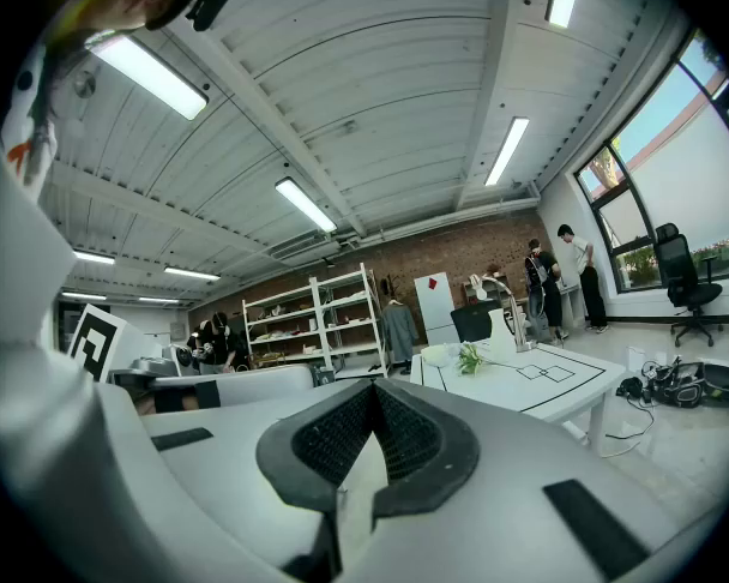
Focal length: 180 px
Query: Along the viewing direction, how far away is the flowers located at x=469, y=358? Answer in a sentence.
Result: The camera is 0.58 m from the flowers located at x=469, y=358.
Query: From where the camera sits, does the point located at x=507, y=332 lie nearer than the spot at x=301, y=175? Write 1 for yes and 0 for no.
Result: 1
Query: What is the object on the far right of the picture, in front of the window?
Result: It is a black office chair on wheels.
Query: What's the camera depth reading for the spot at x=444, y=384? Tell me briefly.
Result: Approximately 0.56 m.
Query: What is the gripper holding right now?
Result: The gripper does not appear to be holding anything.
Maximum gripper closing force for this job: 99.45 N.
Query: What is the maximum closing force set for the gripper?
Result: 99.45 N
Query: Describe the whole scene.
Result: This is a wide fisheye view of a large indoor workspace with a white ceiling, strip lights and a brick back wall. There are white shelves, a white table with black lines on it, and a few people standing in the background. A gripper with dark jaws fills the foreground.
